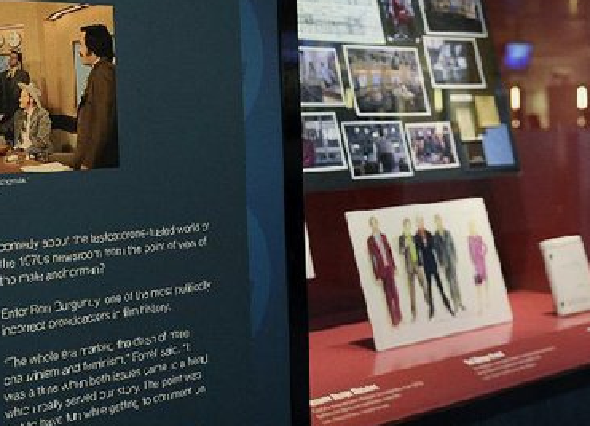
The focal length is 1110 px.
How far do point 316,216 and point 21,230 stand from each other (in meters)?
0.86

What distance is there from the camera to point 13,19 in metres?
1.67

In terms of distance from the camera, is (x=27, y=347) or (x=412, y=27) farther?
(x=412, y=27)

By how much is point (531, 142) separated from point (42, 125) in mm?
1658

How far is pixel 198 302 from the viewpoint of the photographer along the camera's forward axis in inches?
76.0

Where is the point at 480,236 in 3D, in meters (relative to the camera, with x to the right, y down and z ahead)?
(0.48, 0.06, 2.92)

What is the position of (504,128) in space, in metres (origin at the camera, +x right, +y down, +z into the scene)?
(0.55, -0.22, 2.96)

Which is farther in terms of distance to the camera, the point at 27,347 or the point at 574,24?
the point at 574,24

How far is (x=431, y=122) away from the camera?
2780mm

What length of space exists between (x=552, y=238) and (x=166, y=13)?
161cm

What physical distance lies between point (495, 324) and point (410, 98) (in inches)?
24.9

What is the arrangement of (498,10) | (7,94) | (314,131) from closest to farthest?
(7,94) < (314,131) < (498,10)

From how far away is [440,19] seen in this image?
9.27 ft

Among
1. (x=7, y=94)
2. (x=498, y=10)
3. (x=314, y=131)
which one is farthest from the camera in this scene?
(x=498, y=10)

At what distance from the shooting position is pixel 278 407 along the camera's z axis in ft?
6.96

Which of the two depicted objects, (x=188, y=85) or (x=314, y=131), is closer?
(x=188, y=85)

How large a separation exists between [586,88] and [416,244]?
2.40ft

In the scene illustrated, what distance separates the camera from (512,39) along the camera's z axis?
2962mm

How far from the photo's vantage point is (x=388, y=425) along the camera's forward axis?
7.81ft

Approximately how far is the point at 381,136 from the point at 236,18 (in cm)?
77

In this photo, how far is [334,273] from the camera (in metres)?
2.47

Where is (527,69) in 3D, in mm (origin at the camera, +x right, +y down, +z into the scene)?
(614, -382, 2989)

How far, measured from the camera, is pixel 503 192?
2967mm
